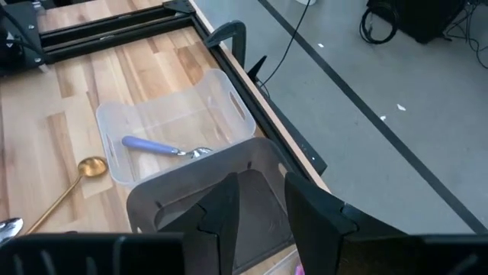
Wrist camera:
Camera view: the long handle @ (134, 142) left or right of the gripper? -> left
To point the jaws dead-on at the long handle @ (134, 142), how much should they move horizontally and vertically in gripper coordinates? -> 18.3 cm left, 8.9 cm down
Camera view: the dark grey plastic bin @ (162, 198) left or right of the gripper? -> left
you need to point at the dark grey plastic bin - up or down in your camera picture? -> down
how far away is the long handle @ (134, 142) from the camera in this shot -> 39.5 cm
